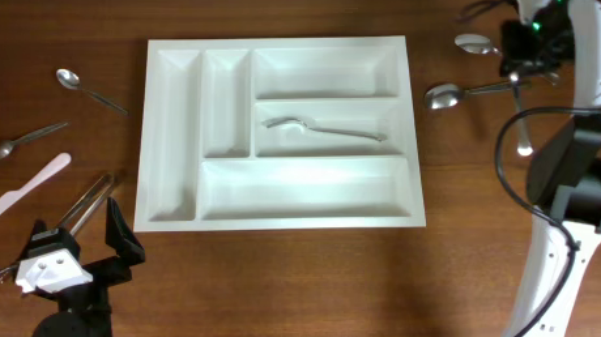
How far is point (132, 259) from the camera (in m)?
0.737
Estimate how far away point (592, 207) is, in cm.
62.2
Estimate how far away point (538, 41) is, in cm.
79.4
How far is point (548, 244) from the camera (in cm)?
63.9
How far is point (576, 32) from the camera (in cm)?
66.5
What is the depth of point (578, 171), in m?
0.596
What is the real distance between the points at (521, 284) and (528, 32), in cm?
34.1
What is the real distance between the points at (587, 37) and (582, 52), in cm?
1.7
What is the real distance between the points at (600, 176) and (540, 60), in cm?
25.5
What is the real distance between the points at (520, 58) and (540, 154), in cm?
21.8
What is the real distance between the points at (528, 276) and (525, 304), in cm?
3.2
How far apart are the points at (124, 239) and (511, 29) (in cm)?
58.9
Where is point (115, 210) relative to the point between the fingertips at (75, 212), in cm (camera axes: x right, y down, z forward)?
5.4, -0.3, -0.8
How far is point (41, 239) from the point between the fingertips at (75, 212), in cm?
5.5
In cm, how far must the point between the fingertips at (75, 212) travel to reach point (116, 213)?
5.6
